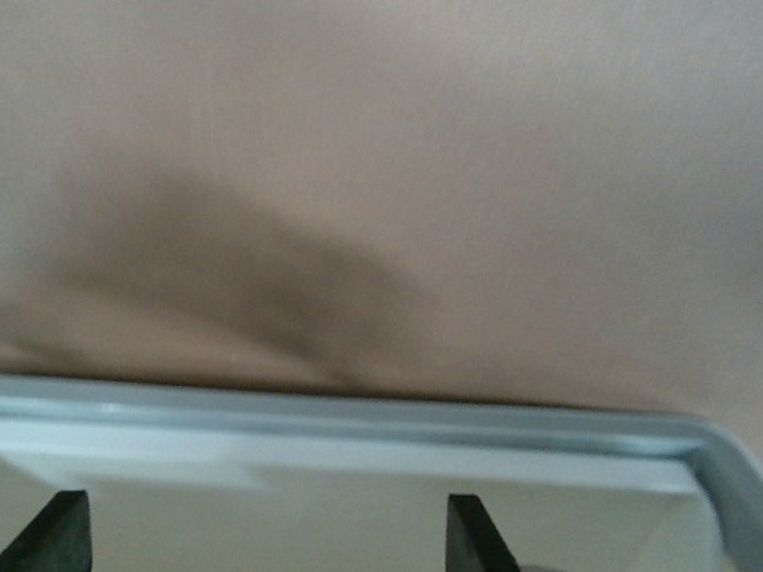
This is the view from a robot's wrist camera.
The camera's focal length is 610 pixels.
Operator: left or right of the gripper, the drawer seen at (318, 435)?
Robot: right
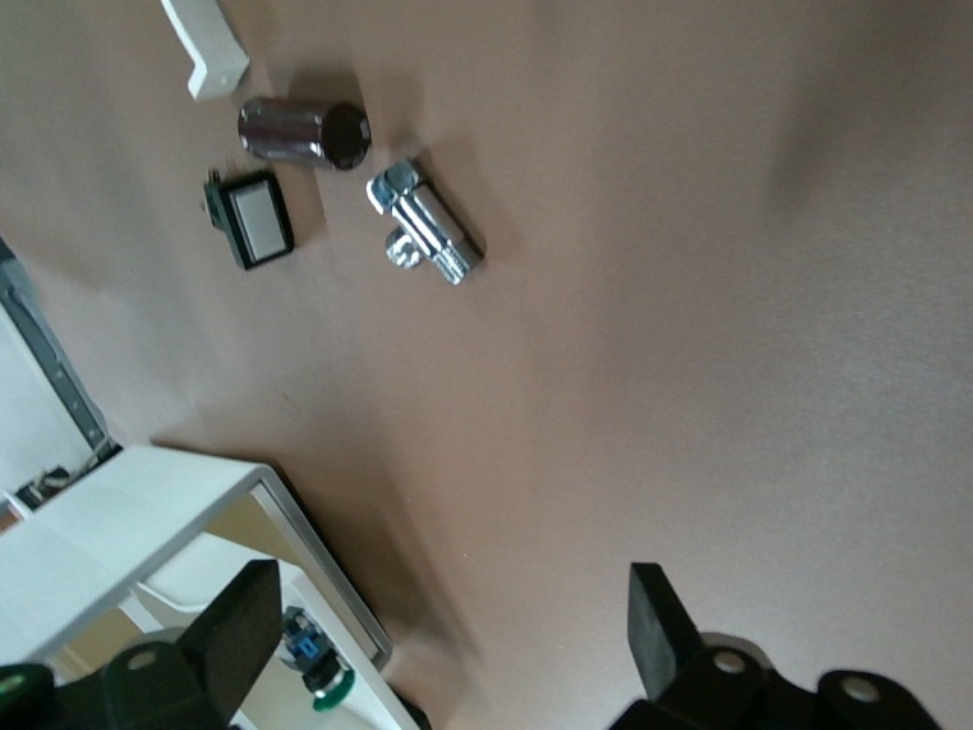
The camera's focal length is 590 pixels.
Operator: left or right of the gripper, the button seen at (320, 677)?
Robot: left
